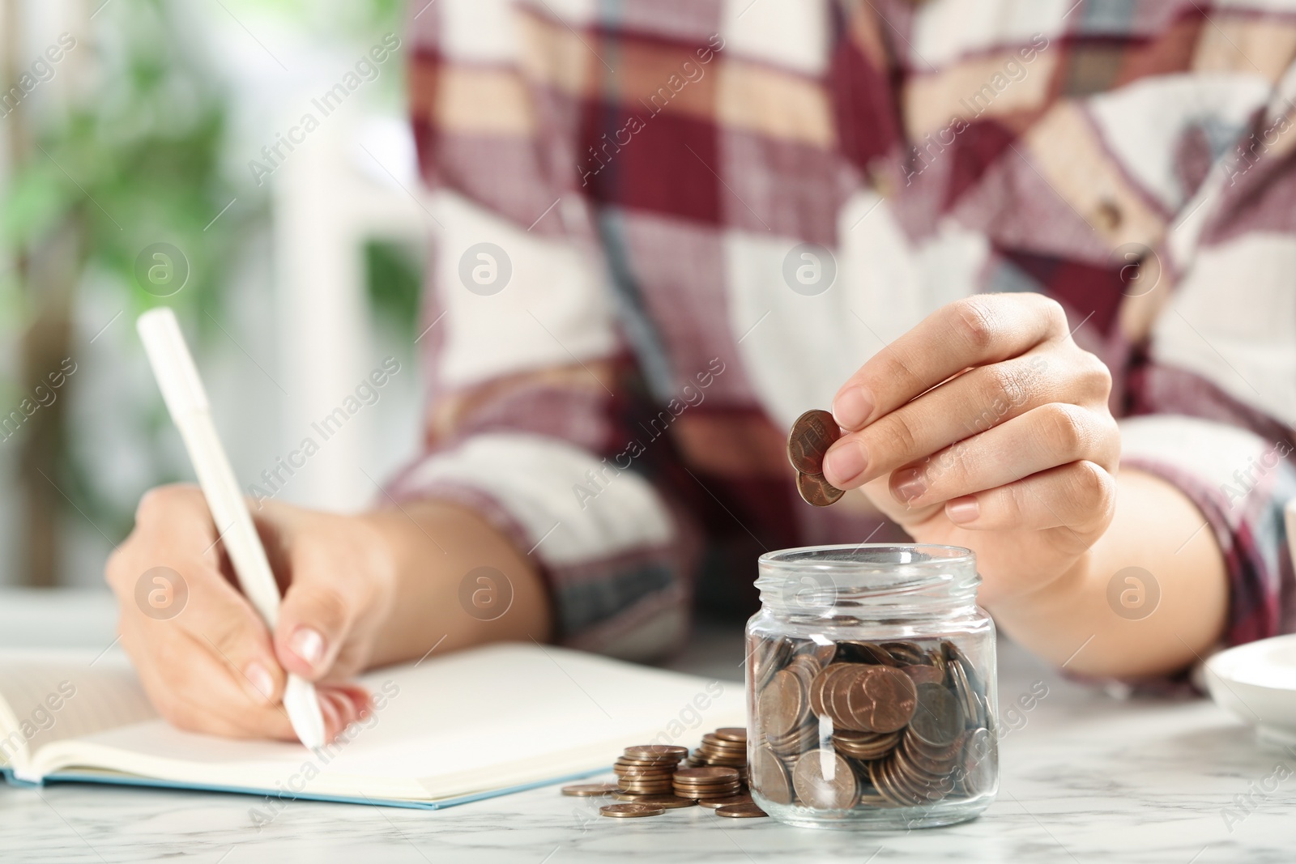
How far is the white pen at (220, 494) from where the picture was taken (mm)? That's 613 millimeters.
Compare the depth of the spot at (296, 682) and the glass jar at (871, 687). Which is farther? The spot at (296, 682), it's more distant.
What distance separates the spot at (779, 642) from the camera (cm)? Roughly 51.2 centimeters.
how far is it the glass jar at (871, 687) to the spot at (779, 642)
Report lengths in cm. I get 3.2 centimeters.
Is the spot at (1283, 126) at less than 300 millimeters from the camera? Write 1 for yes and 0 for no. 0
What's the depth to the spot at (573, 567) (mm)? I'd say 811 millimeters.
